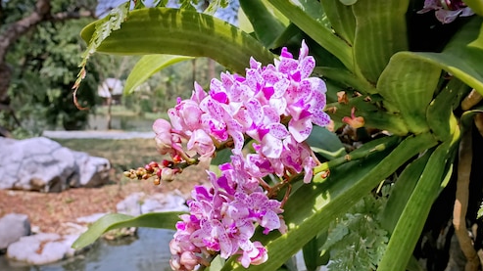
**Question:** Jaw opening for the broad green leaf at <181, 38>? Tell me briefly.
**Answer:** 4.2 centimetres or so.

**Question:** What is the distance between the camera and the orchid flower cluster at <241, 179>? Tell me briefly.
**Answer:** That's 64.9 centimetres.

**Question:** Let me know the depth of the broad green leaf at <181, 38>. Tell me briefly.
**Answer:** Looks like 69.6 centimetres.

